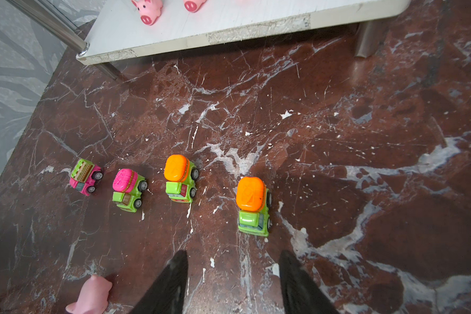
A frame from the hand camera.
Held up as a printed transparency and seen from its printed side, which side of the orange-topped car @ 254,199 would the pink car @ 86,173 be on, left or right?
Left
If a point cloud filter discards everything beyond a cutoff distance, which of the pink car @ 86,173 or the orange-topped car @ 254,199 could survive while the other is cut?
The orange-topped car
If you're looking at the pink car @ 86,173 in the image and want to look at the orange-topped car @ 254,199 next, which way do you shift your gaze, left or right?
Right
